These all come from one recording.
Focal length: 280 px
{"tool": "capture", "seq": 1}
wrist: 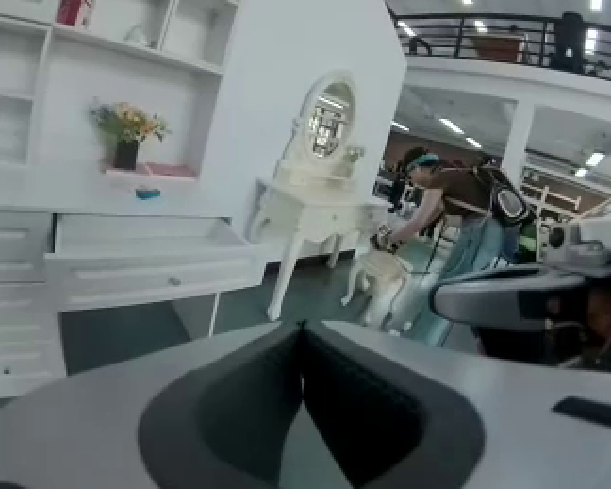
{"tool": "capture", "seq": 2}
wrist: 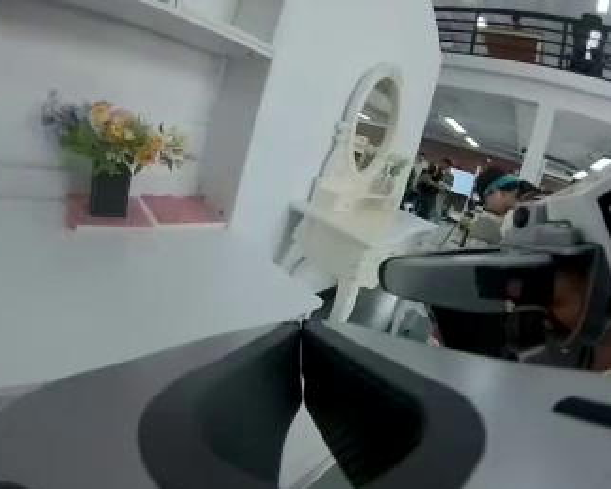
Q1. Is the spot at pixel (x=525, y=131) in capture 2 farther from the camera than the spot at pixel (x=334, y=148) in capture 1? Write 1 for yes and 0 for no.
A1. 1

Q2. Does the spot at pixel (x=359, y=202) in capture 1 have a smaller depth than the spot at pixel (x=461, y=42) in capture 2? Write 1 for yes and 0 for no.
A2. 1

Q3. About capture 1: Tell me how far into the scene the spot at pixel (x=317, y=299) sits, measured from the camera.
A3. 2.15 metres.

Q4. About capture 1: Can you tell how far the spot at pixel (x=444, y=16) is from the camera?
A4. 3.59 metres.

